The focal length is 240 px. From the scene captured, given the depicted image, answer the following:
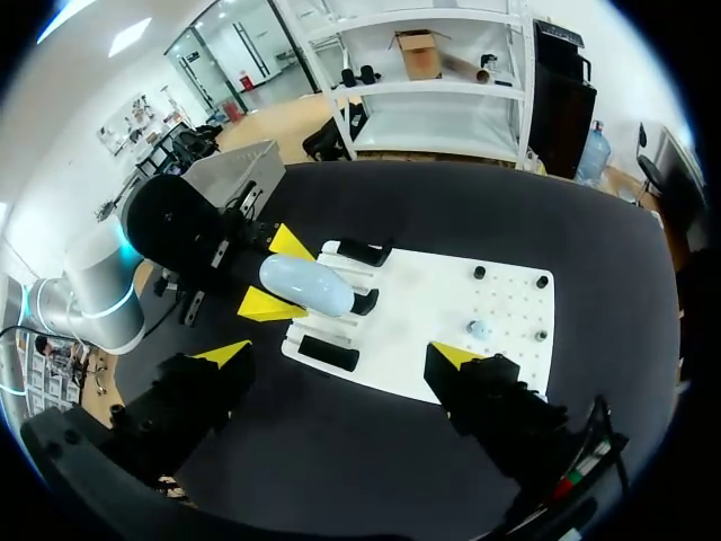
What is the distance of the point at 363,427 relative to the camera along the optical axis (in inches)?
7.71

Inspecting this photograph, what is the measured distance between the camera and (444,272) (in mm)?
249

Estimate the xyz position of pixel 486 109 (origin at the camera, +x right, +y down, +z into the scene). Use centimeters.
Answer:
(100.0, -109.9, 122.9)

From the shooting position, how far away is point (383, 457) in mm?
174

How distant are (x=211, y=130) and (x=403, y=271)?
4125 mm

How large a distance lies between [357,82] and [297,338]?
55.86 inches

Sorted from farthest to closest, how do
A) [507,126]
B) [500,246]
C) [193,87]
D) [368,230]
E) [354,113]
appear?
1. [193,87]
2. [354,113]
3. [507,126]
4. [368,230]
5. [500,246]

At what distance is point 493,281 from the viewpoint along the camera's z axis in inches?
8.84

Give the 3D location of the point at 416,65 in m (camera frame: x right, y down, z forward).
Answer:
(0.349, -0.991, 0.854)

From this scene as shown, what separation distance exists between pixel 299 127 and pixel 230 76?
7.266ft

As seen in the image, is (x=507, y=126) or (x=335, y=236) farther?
(x=507, y=126)

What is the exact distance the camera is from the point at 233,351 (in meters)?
0.086

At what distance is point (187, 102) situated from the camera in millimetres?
2622

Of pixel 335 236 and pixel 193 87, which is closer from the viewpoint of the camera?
pixel 335 236

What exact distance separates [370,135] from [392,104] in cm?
41.2

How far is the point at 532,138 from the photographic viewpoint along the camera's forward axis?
1025 millimetres

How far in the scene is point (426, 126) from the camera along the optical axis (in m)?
1.368

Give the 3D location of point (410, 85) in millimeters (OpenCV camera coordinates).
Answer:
(328, -913, 941)

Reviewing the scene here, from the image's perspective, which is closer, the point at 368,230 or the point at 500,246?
the point at 500,246

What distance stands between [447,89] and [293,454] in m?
1.400

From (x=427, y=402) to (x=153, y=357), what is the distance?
47.2cm

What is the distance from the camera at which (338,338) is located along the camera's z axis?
0.815ft

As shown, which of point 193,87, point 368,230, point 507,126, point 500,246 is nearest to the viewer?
point 500,246
